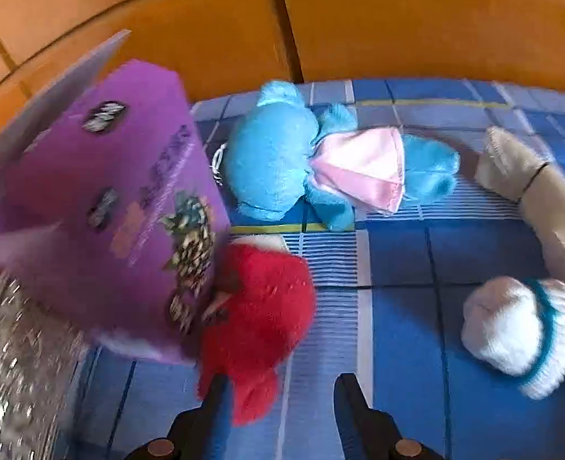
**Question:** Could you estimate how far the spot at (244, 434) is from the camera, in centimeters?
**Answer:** 14 cm

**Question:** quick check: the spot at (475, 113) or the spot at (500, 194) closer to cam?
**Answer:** the spot at (500, 194)

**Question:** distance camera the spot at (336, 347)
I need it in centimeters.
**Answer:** 16 cm

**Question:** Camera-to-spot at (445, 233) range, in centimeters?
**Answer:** 19 cm

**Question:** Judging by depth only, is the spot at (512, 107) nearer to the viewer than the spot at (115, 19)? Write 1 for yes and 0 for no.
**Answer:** 1

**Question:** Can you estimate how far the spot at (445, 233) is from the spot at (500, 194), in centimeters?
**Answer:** 6 cm

